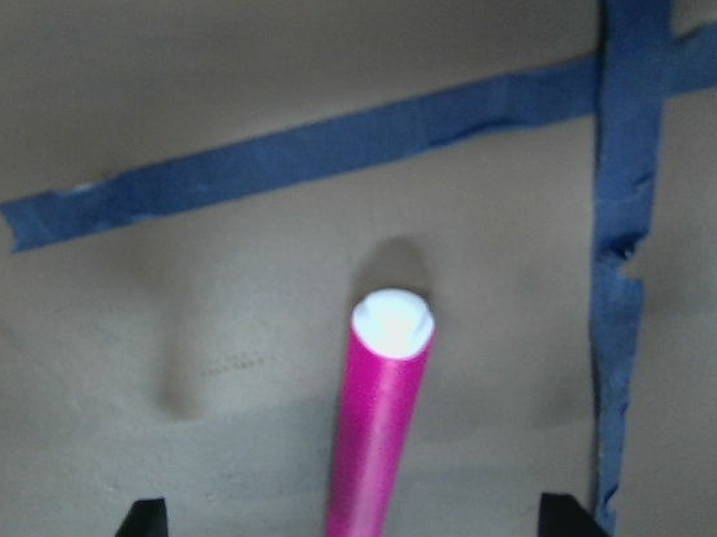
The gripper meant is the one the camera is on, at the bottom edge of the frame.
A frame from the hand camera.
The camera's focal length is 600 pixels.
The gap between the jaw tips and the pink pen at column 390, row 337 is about 2.8 inches.
